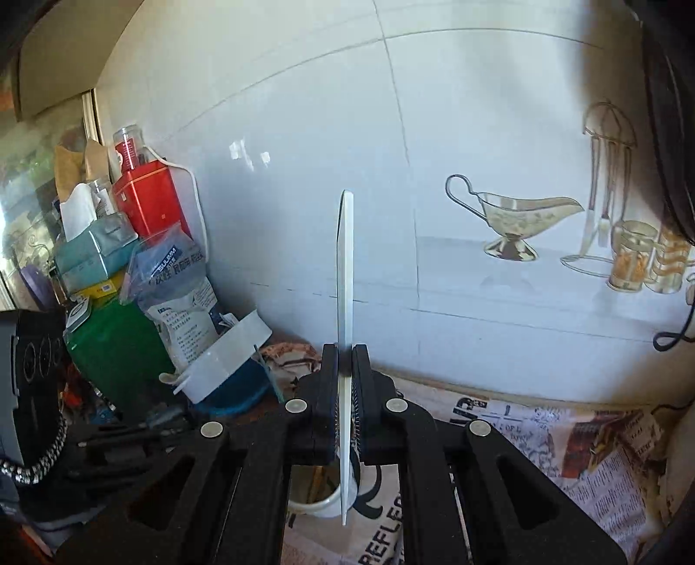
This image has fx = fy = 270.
Question: Is it more than 14cm from the camera to the green box seen at (113, 348)? (yes/no)
Answer: yes

Question: Of the two, the point at (235, 212) and the point at (552, 355), which is closest to the camera? Tell me briefly.
Answer: Going with the point at (552, 355).

Question: Could you estimate how far the point at (187, 349) is from the camera? I need it in centimeters. Tell me briefly.
Answer: Around 33.7cm.

Question: Which object, the point at (135, 285) or the point at (427, 138), has more distance to the camera? Answer in a sentence.
Answer: The point at (135, 285) is the farther one.

Question: What's the depth of the point at (389, 314) in this frame? I need it in centimeters. Tell me briefly.
Answer: About 33.6cm.

Question: The green box seen at (113, 348) from the point at (235, 212), distance? I need it in centimeters. Answer in a sentence.
Answer: That's roughly 31.3cm.

Question: What is the distance between the point at (552, 355) and the point at (135, 285), measured point to point? I need it in centimeters. Tell me briefly.
Answer: Around 56.7cm.

